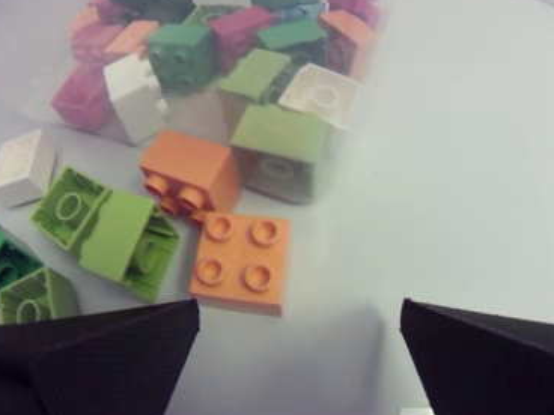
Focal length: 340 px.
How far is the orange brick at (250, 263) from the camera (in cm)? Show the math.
Real size ≈ 3.1 cm
Edges: (196, 257), (284, 267)
Apparent size = √((284 - 196)² + (267 - 257)²) = 89 px
Depth = focal length · real size / apparent size = 340 · 3.1 / 89 = 11.8 cm
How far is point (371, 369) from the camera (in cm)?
11.6
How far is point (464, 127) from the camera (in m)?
0.172
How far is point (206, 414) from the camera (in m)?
0.107
